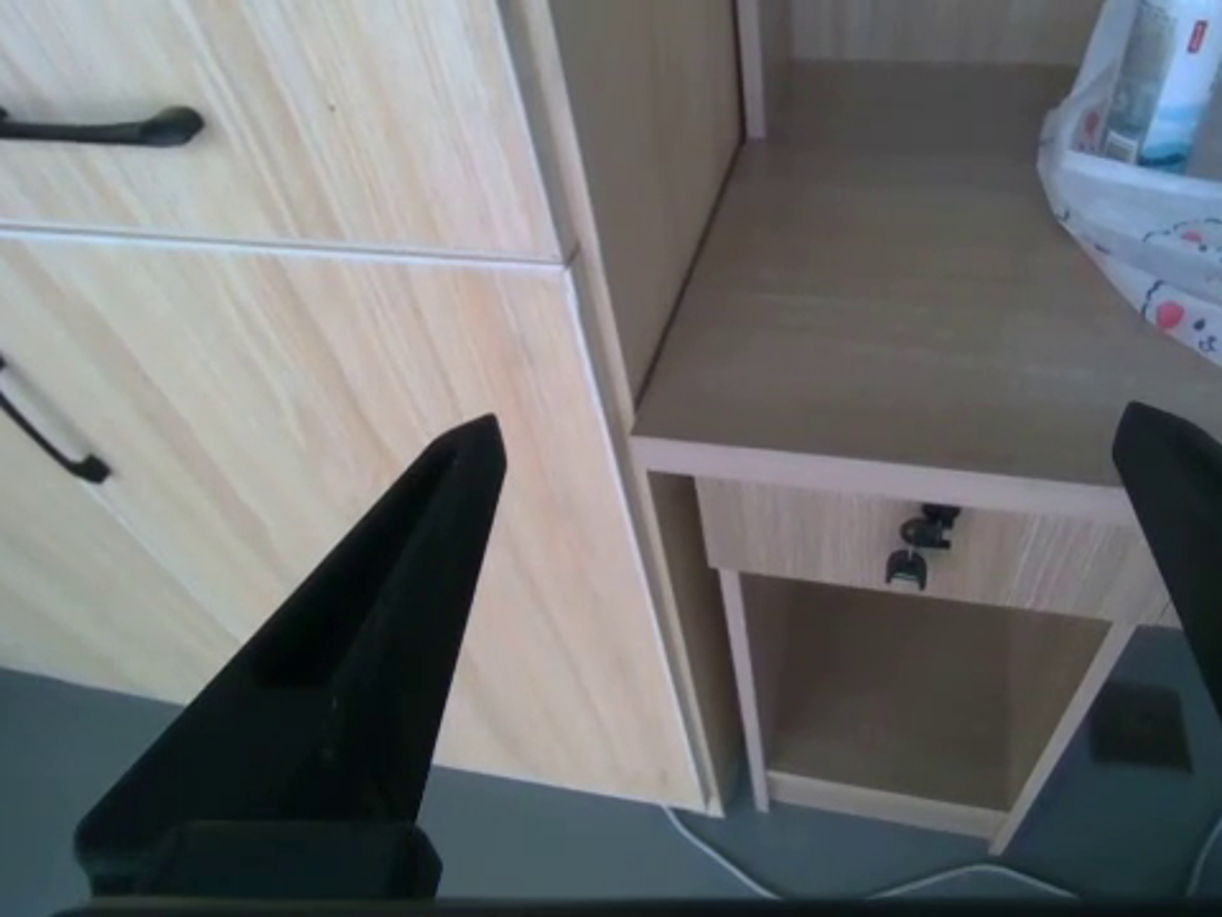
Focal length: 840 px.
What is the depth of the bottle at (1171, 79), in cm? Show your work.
Physical span ≈ 5.0 cm
Opposite edges: (1122, 66), (1211, 91)
Apparent span = √((1211 − 1122)² + (91 − 66)²) = 92 px
Depth = focal length × physical span / apparent span = 840 × 5.0 / 92 = 45.7 cm
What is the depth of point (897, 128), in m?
0.648
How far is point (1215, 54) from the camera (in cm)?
45.3
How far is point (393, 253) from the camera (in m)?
0.402
